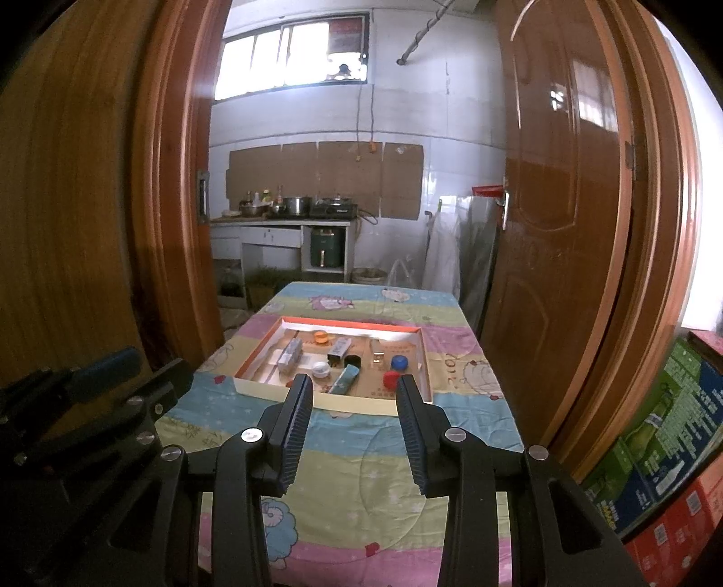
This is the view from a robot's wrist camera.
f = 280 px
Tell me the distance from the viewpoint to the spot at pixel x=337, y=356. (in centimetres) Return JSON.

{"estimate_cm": 48.9}

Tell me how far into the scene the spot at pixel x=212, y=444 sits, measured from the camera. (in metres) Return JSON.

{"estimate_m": 0.301}

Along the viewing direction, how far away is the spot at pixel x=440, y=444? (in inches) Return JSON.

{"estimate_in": 3.1}

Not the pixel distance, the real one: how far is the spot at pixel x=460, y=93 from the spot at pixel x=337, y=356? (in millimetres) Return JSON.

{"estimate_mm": 2507}

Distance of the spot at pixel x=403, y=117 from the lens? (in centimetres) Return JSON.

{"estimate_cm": 191.7}

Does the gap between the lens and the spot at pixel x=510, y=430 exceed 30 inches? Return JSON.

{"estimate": false}

